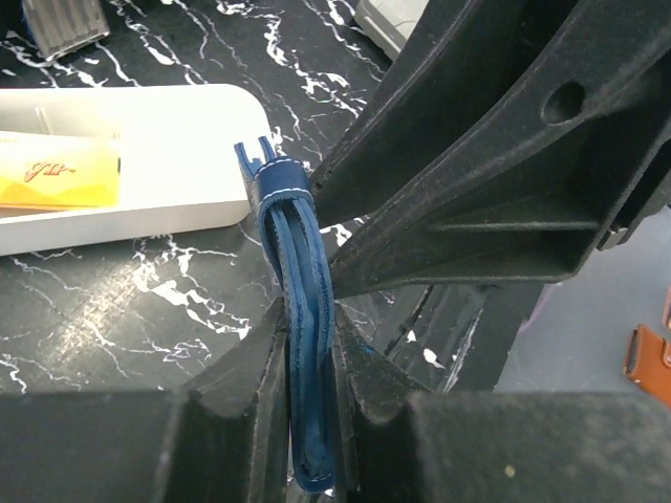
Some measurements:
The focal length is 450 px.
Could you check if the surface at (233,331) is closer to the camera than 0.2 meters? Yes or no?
no
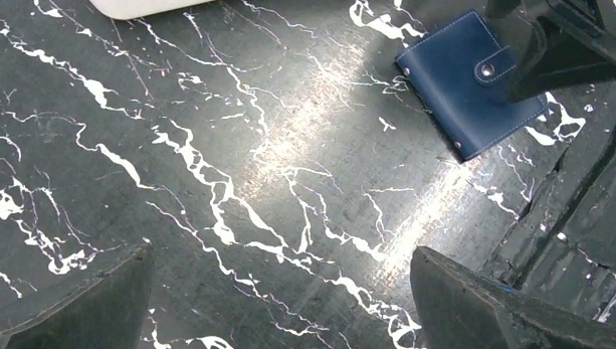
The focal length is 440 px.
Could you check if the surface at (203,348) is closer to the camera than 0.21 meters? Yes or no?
no
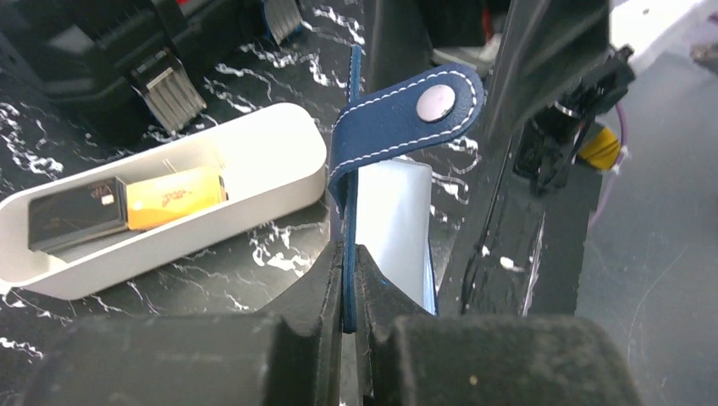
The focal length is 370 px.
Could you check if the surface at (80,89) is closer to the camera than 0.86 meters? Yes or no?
yes
